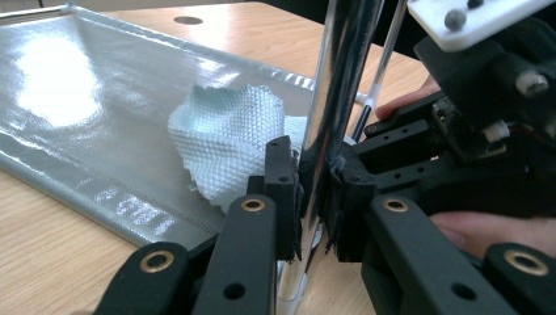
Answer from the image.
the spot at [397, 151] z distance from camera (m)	0.15
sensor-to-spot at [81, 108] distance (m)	0.25
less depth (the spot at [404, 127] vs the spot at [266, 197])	spot at [266, 197]
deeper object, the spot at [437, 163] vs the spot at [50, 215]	spot at [50, 215]
